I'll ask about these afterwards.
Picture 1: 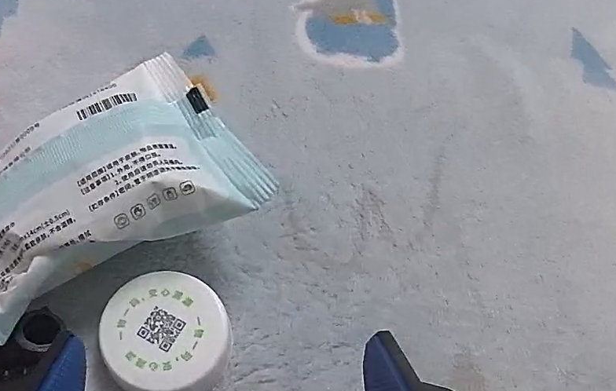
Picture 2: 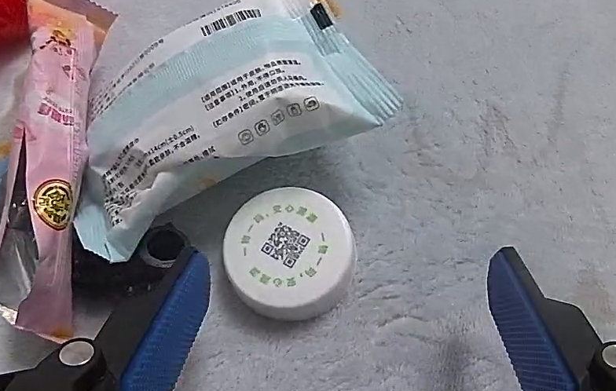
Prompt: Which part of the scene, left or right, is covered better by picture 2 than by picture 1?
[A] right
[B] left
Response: B

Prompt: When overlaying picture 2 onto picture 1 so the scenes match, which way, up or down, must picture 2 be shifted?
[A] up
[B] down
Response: B

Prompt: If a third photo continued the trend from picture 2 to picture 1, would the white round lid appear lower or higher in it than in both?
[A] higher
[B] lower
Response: B

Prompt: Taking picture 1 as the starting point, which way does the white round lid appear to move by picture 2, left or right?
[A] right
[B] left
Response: A

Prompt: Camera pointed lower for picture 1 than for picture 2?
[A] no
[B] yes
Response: A

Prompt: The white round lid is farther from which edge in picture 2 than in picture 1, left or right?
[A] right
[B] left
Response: B

